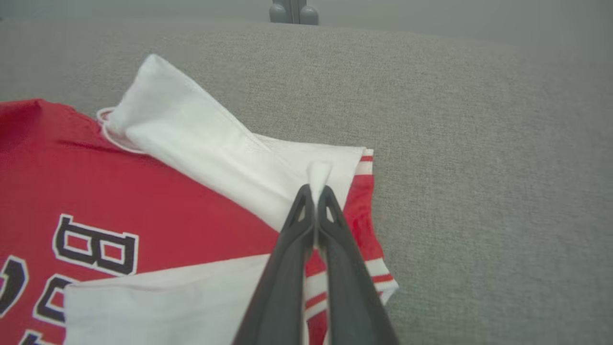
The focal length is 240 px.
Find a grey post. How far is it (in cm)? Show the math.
Location: (293, 12)
Opposite edges: (269, 12), (317, 12)
Apparent span = 317 − 269 = 48 px
True span ≈ 10.6 cm
Distance from the camera = focal length × true span ÷ apparent span = 240 × 10.6 ÷ 48 = 53.0 cm
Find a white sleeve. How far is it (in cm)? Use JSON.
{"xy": [191, 138], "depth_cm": 13.8}
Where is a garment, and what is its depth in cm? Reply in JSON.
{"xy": [143, 191], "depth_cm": 15.6}
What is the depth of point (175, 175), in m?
0.163
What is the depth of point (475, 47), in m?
0.236
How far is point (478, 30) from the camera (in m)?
0.461
